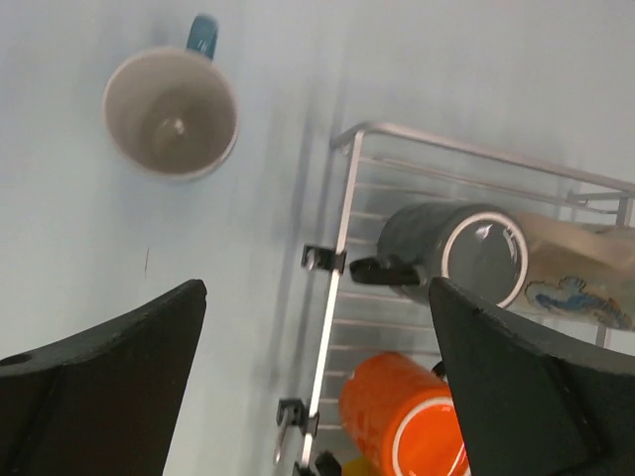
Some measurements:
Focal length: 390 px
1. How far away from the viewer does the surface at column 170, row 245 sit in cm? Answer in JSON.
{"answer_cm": 33.6}
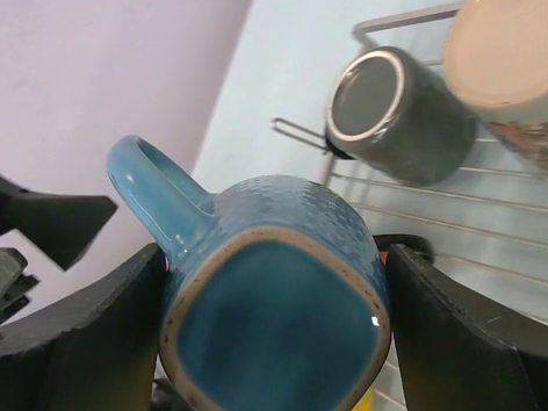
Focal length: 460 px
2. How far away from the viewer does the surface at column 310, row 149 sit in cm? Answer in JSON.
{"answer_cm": 56.3}
